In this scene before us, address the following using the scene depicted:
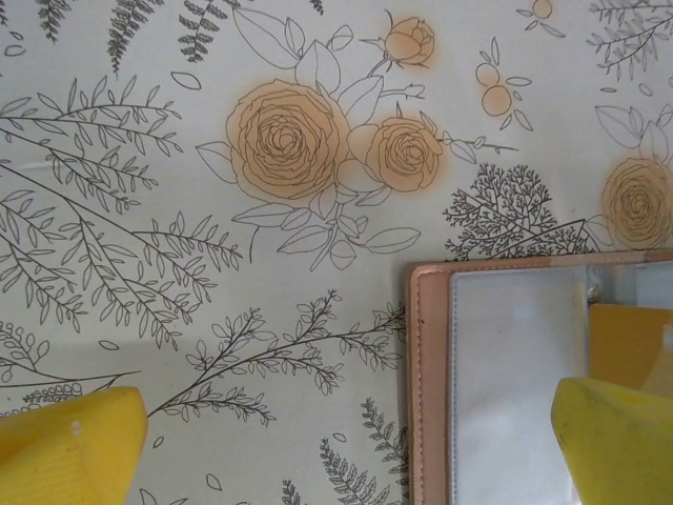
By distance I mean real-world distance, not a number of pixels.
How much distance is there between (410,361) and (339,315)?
0.031 meters

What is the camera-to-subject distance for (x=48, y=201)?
0.389ft

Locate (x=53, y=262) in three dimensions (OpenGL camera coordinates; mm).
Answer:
(-84, -3, -119)

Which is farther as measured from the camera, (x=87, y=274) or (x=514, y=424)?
(x=514, y=424)

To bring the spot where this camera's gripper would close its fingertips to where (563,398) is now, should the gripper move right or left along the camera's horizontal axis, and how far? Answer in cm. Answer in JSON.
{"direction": "right", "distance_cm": 4.8}

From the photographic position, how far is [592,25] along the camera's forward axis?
0.163 m

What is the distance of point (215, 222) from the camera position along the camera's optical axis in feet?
0.425

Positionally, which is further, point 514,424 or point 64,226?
point 514,424

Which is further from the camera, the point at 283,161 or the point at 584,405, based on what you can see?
the point at 283,161

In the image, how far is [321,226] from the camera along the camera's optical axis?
0.452 ft

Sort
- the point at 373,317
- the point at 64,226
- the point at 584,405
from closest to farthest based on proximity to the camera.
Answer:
the point at 584,405
the point at 64,226
the point at 373,317

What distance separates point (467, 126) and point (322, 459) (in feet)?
0.422

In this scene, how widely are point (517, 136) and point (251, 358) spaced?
0.126 meters

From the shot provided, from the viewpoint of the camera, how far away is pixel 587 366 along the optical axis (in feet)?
0.515

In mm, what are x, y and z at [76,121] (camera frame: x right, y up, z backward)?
(-78, 39, -120)

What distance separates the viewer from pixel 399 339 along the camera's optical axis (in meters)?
0.145

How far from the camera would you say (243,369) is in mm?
132

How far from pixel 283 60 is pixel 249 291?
0.077 m

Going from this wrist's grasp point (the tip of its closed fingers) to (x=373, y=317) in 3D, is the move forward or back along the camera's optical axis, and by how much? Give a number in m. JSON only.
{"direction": "forward", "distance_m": 0.049}

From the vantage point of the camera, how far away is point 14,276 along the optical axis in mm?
117

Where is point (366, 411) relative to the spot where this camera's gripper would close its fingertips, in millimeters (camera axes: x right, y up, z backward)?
(7, -21, -49)

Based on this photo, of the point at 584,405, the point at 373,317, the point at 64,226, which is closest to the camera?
the point at 584,405

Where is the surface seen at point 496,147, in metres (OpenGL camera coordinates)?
(0.059, 0.040, -0.153)

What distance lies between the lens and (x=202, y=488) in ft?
0.426

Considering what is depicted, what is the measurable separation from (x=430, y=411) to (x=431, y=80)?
0.119 meters

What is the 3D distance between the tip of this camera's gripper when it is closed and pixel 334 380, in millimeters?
47

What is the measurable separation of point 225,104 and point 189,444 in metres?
0.108
